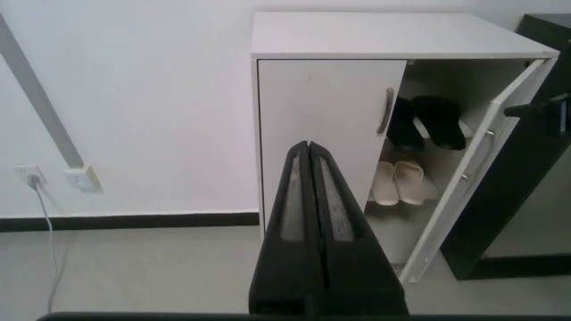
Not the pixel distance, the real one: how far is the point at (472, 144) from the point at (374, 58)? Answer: 11 inches
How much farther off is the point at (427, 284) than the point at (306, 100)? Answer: 20 inches
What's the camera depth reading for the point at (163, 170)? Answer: 38 inches
